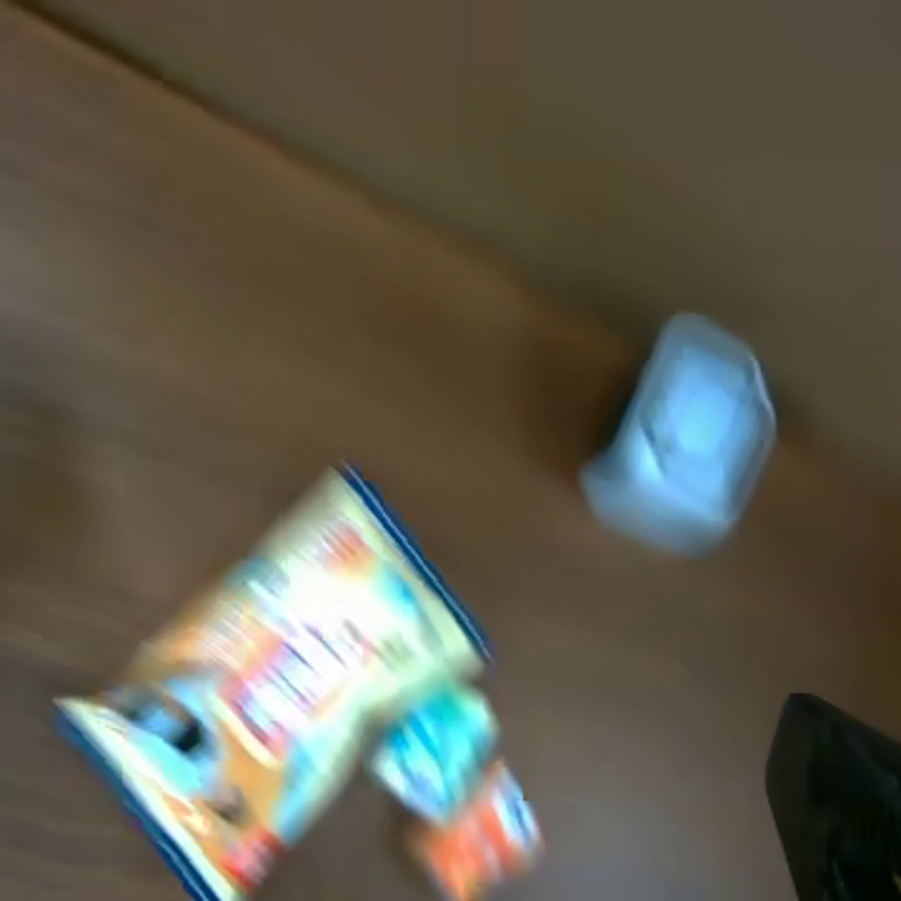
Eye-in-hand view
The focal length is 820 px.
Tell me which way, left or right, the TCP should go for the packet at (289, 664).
left
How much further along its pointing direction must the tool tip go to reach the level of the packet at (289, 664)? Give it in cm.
29.2 cm
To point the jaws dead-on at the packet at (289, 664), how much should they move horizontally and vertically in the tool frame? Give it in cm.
4.3 cm to the left, 24.0 cm down
